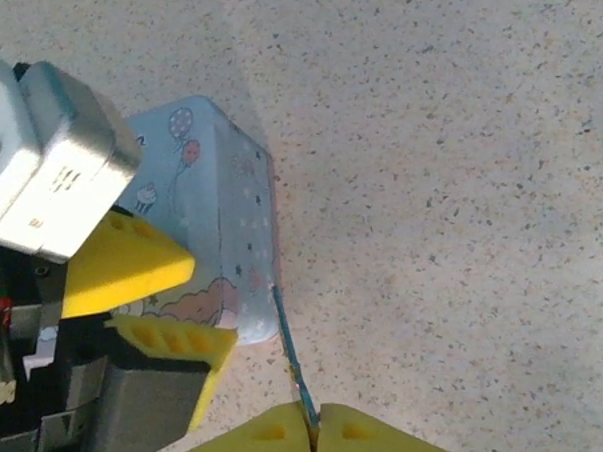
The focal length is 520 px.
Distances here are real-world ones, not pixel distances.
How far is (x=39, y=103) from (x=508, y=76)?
24.6cm

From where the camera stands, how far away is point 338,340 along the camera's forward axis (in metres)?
0.29

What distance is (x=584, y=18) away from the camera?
0.927 ft

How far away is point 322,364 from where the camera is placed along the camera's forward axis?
29.2cm

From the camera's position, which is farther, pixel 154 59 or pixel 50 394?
pixel 154 59

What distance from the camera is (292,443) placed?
7.6 cm

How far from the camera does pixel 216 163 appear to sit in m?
0.26

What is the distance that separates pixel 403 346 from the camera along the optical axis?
0.907 feet

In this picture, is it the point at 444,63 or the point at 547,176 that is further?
the point at 444,63

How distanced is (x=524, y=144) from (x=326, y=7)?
16.5 cm

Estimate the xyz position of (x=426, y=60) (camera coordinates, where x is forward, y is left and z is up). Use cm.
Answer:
(31.4, -7.5, 9.9)

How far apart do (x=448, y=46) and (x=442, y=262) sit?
131mm

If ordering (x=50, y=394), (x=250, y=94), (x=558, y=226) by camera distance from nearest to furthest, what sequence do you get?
(x=50, y=394)
(x=558, y=226)
(x=250, y=94)

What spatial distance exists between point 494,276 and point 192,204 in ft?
0.52

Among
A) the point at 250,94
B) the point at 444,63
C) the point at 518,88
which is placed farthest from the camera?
the point at 250,94

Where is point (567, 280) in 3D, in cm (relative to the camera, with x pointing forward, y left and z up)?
(25.3, -13.1, -2.7)

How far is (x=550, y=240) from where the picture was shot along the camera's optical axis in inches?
10.27

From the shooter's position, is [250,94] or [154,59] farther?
[154,59]

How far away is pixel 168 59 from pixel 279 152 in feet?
0.44

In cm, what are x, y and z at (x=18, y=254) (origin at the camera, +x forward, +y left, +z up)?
(17.0, 9.2, -0.9)

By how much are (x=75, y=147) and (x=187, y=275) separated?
11.9 cm

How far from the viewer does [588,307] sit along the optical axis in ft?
0.81

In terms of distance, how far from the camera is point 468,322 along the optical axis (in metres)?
0.27
